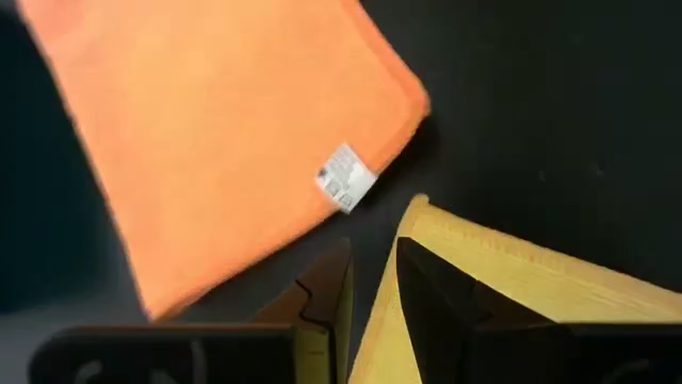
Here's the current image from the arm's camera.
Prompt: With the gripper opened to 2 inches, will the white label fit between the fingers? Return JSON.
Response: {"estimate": true}

